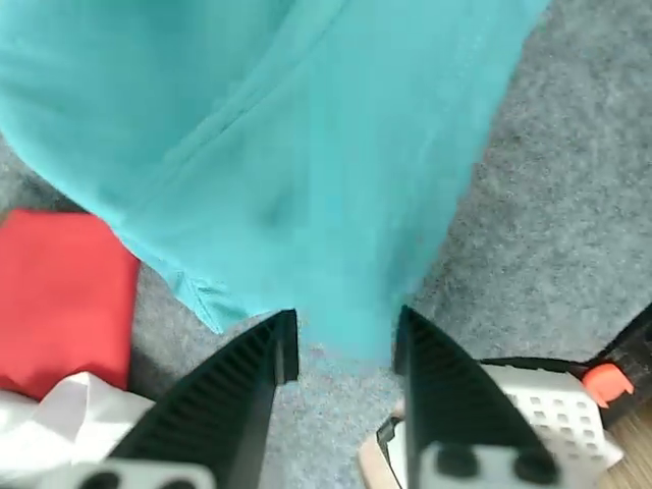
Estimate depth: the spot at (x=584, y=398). 0.212 m
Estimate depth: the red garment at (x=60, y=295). 0.185 m
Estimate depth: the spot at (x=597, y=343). 0.216 m
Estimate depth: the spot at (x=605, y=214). 0.195 m
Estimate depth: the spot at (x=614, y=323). 0.212 m
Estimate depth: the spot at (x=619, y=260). 0.202 m
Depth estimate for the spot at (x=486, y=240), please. 0.200 m
